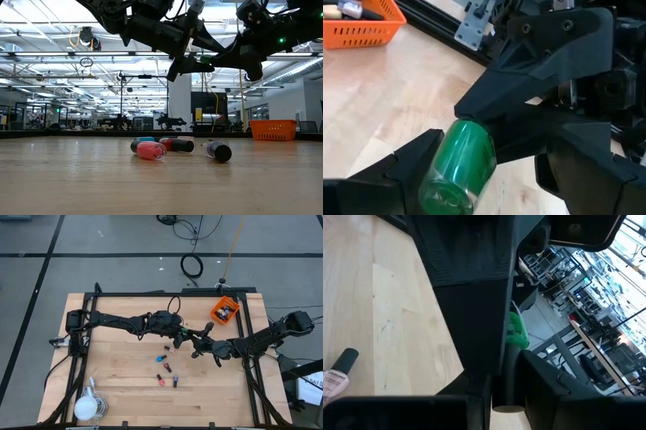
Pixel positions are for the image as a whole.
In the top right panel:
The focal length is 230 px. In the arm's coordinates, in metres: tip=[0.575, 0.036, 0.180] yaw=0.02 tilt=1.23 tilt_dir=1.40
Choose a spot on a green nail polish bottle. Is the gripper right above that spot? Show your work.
Green nail polish bottle: pixel (457, 164)
Going straight down, the gripper lands at: (494, 132)
Gap right in the image: about -0.024 m
Gap up in the image: about -0.030 m
Image right, in the arm's axes = (cos(yaw), sin(yaw)) = (cos(0.02), sin(0.02)) = (1.000, 0.020)
Image up, in the arm's axes = (-sin(yaw), cos(yaw)) = (-0.020, 1.000)
Move = gap right * image right + gap up * image up = -0.024 * (1.000, 0.020) + (-0.030) * (-0.020, 1.000) = (-0.023, -0.030) m
Target = tip + move = (0.575, 0.036) + (-0.023, -0.030) = (0.552, 0.006) m
Distance to move = sqrt((-0.023)^2 + (-0.030)^2) = 0.038 m
Lined up (within 0.02 m)? 0.038 >= 0.02, so no
